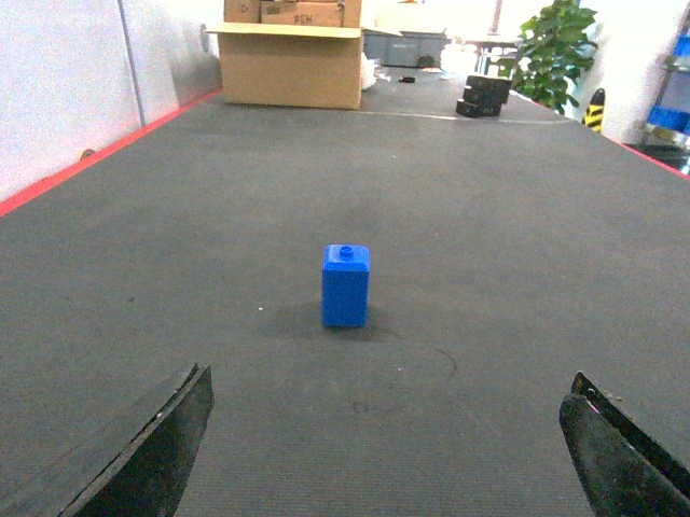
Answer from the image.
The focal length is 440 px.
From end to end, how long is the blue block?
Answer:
8.4 centimeters
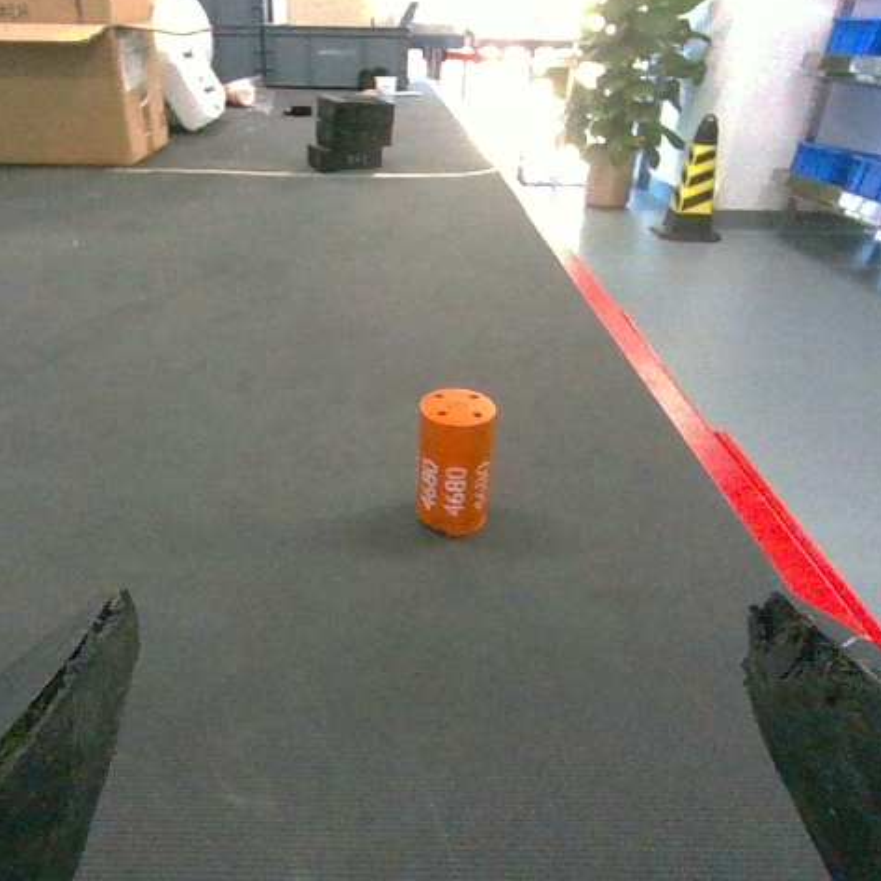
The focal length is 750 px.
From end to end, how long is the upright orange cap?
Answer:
9.2 centimeters
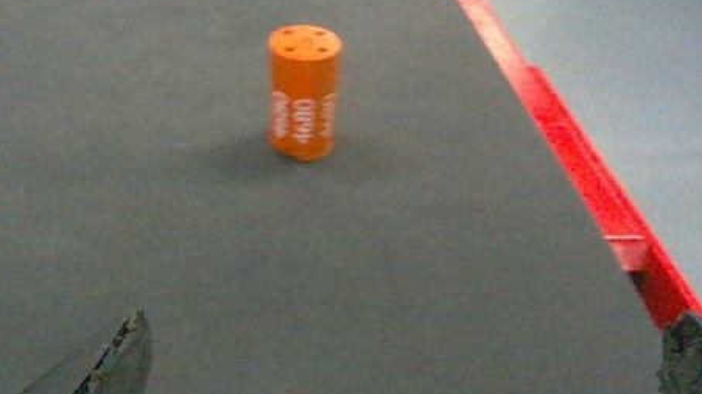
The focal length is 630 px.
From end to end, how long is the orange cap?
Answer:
9.0 centimeters
